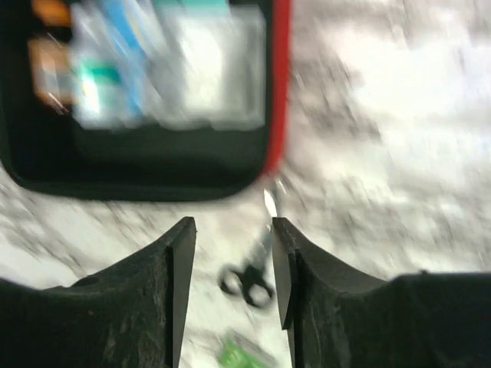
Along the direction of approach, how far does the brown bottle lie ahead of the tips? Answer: 19.7 centimeters
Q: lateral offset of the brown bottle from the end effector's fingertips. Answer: left by 17.4 centimeters
